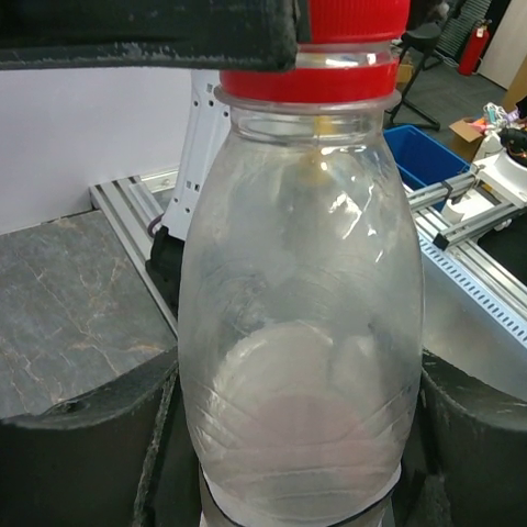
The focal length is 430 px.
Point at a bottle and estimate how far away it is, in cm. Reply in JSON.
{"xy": [302, 288], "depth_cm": 8.3}
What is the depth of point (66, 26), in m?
0.07
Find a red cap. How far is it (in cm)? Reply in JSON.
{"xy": [338, 21], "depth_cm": 6.7}
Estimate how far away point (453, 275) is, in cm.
78.5
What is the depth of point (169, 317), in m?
0.61
